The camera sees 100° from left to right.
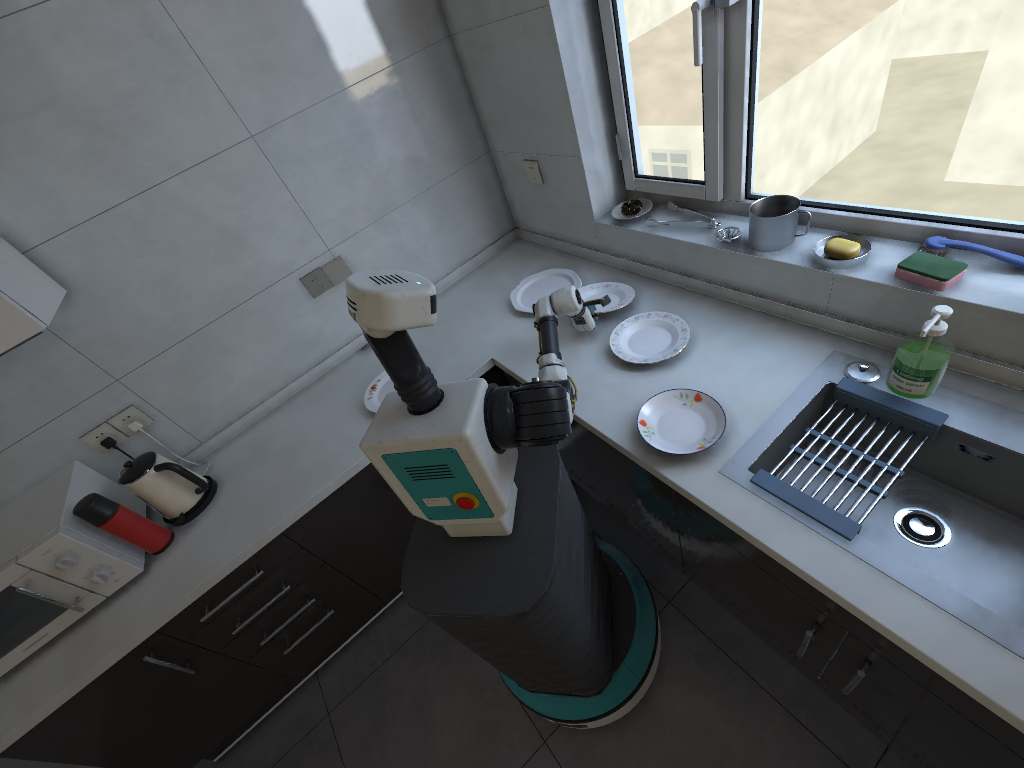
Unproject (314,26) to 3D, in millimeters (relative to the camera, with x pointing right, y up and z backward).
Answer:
(-603, 1091, -1325)

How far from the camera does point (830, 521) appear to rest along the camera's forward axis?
80.8 cm

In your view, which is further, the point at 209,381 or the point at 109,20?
the point at 209,381

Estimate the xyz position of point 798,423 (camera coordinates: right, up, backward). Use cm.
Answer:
(67.0, -9.2, -101.5)

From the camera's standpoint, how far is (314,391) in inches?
67.56

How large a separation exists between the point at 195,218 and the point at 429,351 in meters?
0.832

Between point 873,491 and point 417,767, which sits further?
point 417,767

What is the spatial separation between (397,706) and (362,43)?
228.9 centimetres

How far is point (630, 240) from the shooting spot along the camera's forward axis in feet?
4.908

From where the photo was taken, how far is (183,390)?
1529mm

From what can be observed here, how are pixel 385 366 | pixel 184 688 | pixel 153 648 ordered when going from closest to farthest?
pixel 385 366
pixel 153 648
pixel 184 688

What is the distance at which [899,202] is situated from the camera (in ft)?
33.008

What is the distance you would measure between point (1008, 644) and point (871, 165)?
15.144 m

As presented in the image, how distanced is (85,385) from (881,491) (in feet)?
7.020

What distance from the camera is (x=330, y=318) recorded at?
172.1 centimetres

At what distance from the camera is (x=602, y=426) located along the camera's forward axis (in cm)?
114.2

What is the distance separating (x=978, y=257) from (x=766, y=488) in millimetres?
670

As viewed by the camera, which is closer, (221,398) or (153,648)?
(153,648)

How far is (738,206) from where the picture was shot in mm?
1289

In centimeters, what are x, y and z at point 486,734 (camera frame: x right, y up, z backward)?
(-8.4, -116.0, -143.6)

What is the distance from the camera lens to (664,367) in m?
1.212

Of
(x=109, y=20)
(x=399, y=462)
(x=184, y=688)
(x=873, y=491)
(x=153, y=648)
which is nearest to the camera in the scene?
(x=399, y=462)

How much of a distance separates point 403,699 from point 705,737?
1.023 metres
